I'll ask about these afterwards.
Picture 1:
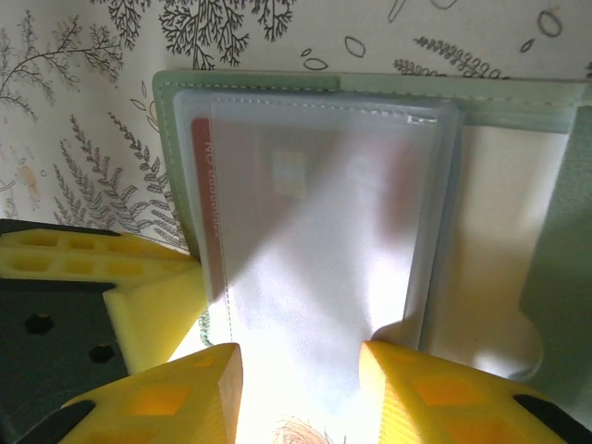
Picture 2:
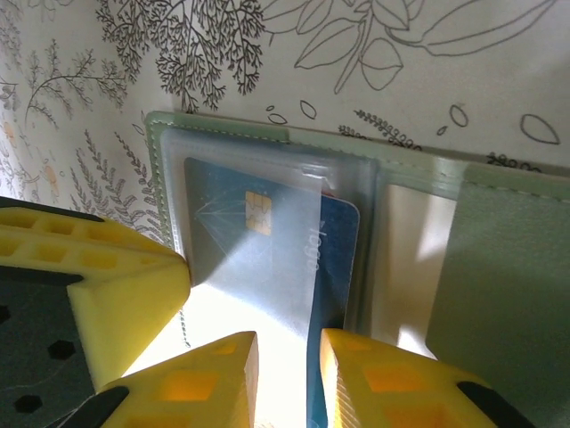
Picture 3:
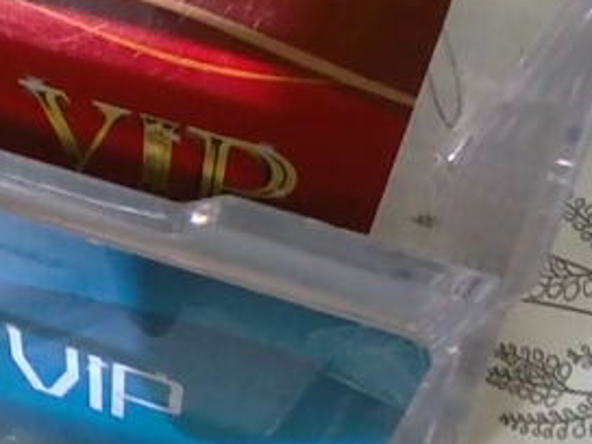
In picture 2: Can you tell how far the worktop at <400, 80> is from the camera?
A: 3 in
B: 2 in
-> A
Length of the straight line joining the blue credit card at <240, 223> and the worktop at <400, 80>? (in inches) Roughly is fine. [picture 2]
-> 2 in
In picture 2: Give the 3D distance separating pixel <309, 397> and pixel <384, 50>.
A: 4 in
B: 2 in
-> A
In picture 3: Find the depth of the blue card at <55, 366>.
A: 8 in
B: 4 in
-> B
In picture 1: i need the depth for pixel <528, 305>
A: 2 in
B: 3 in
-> B
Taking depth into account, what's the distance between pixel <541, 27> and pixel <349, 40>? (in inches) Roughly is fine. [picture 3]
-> 2 in
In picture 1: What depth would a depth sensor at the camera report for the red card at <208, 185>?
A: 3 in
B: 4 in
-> B
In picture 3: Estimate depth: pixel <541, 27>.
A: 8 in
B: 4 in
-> B
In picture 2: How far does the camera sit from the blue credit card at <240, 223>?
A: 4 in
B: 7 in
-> A
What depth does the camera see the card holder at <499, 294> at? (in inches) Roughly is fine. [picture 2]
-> 3 in
